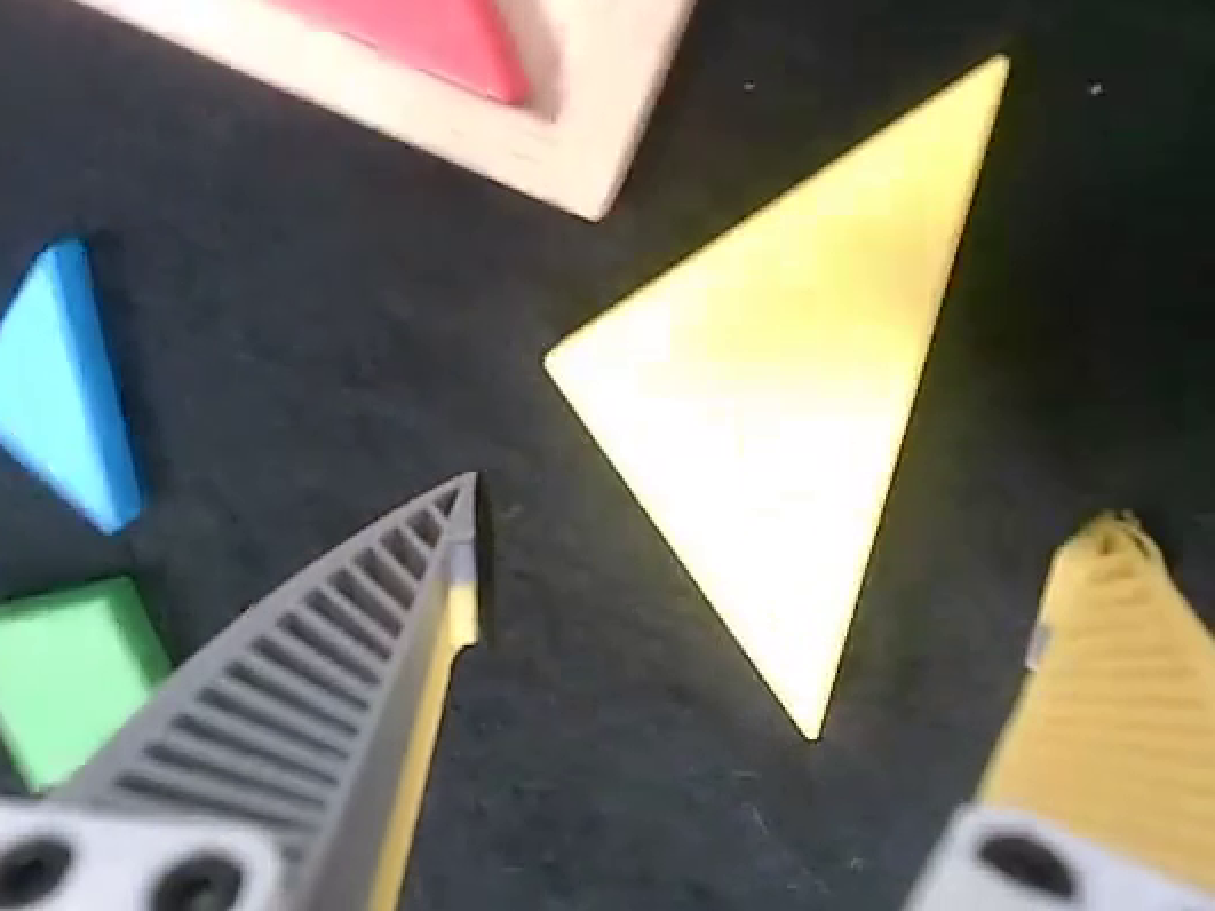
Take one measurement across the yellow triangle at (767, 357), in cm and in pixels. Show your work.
Actual size ≈ 4.5 cm
Opposite edges: (606, 311), (914, 399)
Size in pixels = √((914 − 606)² + (399 − 311)²) = 320 px
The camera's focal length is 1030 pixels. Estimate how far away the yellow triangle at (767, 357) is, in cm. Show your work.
Depth = focal length × actual size ÷ size in pixels = 1030 × 4.5 ÷ 320 = 14.5 cm
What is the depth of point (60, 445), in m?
0.185
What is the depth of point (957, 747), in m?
0.161
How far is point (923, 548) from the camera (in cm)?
15.2
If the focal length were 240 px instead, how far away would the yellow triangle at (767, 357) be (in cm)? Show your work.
Depth = focal length × actual size ÷ size in pixels = 240 × 4.5 ÷ 320 = 3.4 cm
